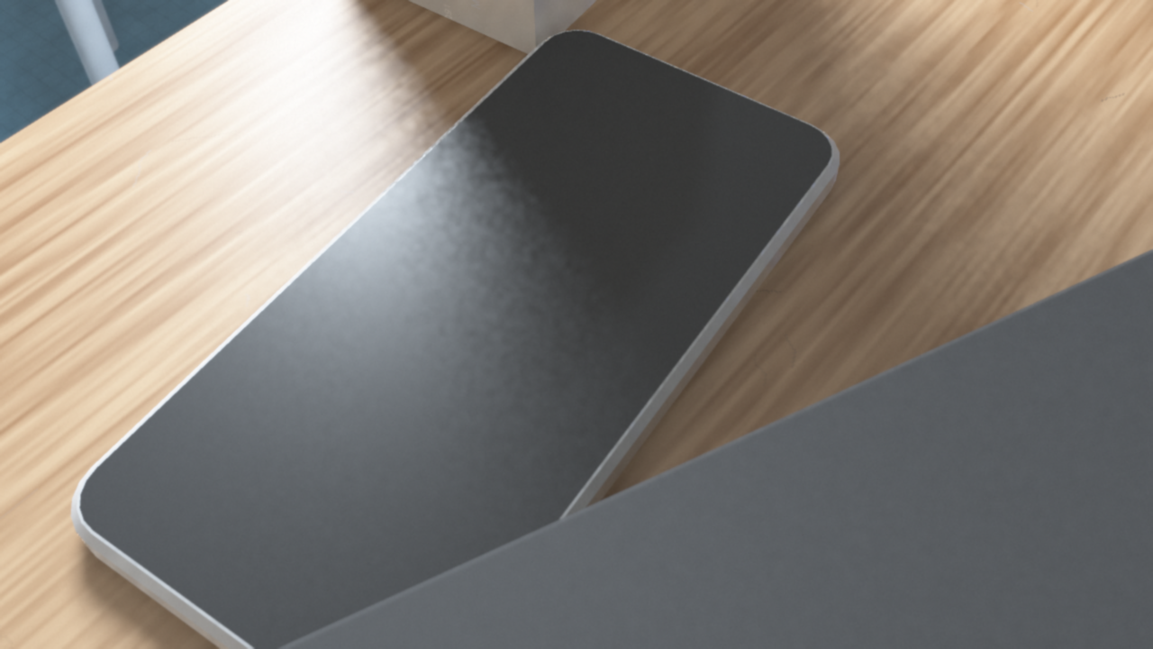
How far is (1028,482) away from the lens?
127mm

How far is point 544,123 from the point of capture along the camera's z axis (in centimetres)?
25.6

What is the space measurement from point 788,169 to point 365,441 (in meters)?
0.106

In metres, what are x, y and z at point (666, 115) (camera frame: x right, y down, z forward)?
(0.020, -0.046, 0.257)

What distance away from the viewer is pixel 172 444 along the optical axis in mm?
206

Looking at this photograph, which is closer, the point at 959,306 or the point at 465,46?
the point at 959,306

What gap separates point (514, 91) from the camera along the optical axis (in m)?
0.262

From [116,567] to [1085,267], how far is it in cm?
19.5

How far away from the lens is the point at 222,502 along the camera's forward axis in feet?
0.654

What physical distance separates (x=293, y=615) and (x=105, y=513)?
39mm

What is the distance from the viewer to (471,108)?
0.854 feet

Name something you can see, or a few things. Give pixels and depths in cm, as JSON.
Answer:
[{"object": "phone", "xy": [460, 348], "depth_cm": 21.9}]

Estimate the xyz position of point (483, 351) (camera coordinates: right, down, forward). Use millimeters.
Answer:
(-17, 5, 218)

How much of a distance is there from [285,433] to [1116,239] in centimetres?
17.3

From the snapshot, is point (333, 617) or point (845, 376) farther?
point (845, 376)

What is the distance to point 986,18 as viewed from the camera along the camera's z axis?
0.950ft

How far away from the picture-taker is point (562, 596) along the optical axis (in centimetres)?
11.9

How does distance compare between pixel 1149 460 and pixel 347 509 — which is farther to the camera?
pixel 347 509
